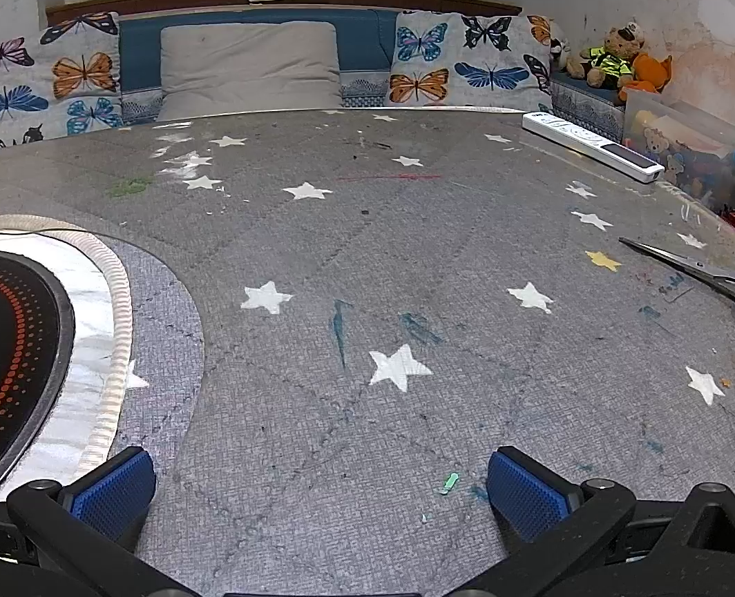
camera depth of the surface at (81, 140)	0.404m.
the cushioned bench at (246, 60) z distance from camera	1.518m.
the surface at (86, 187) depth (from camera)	0.319m.
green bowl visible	0.
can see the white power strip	1.
